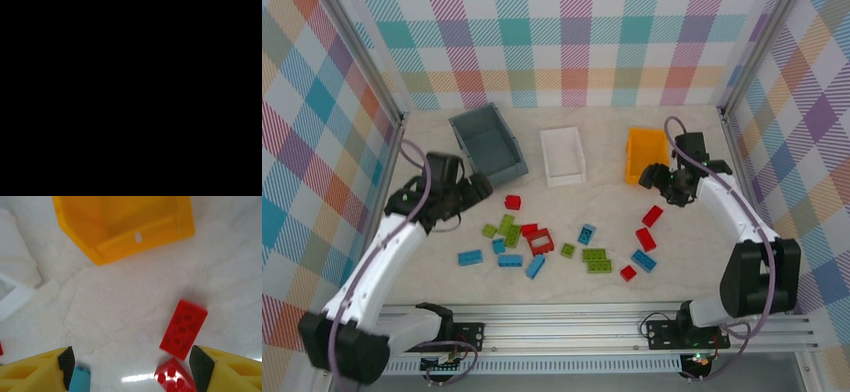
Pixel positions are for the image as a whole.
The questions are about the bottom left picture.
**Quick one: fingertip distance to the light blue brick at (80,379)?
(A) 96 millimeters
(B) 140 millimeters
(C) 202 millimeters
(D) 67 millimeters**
C

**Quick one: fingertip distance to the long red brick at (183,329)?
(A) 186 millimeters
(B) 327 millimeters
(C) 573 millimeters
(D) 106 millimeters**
D

